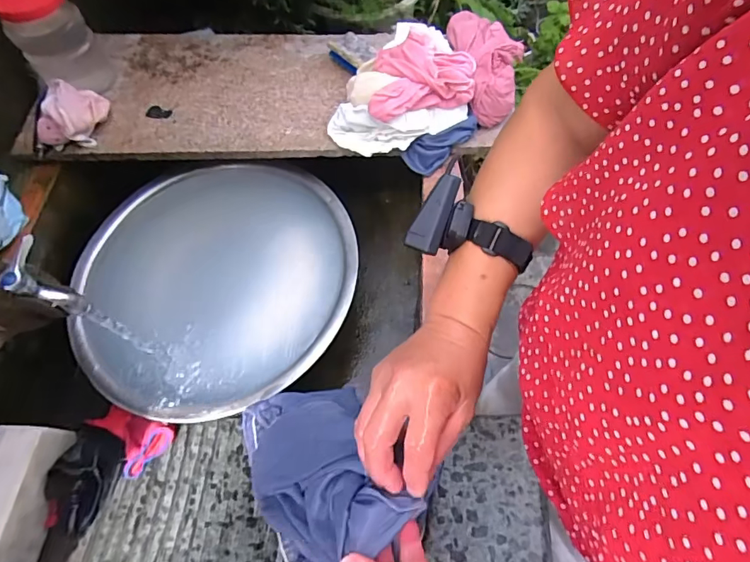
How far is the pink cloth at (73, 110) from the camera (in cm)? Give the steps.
Edges: (37, 114), (109, 114)
Real span ≈ 11.6 cm
Span in the image = 109 - 37 = 72 px
Focal length ≈ 460 px
Depth = focal length · real span / span in the image = 460 · 11.6 / 72 = 74.1 cm
